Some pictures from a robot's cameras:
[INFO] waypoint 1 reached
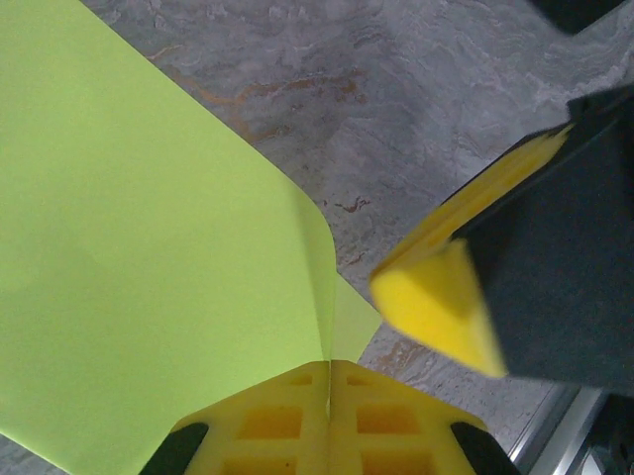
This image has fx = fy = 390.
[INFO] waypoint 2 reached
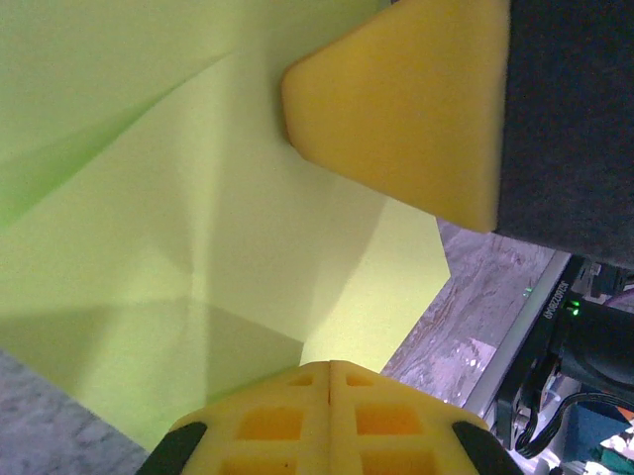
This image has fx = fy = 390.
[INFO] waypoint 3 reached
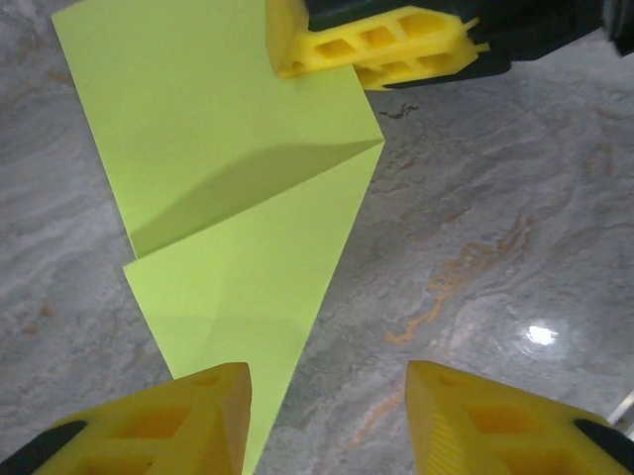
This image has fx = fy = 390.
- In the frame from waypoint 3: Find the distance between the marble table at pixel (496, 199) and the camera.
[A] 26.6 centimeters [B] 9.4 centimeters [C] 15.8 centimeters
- [C]
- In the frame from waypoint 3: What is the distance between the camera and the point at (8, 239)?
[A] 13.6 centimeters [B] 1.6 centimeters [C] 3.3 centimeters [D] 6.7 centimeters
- [A]
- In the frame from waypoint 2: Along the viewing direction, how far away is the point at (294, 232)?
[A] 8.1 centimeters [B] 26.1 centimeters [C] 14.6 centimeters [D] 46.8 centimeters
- [A]
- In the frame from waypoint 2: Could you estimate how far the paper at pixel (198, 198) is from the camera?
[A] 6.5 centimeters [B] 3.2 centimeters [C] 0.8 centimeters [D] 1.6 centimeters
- [A]
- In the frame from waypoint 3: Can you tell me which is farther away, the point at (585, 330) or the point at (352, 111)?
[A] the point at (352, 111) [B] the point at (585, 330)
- [B]
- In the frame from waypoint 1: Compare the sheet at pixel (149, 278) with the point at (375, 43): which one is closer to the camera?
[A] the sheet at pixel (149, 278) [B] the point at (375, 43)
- [A]
